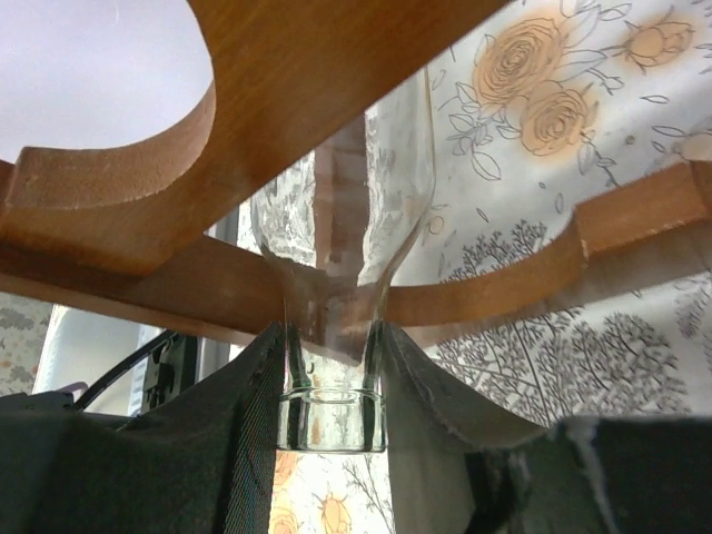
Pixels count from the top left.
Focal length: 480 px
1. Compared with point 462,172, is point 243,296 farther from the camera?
no
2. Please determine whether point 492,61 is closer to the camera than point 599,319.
no
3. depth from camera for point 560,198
18 cm
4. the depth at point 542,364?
16 cm
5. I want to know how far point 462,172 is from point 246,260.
11 cm
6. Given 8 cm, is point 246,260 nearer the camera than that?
no
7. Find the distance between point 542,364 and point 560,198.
6 cm
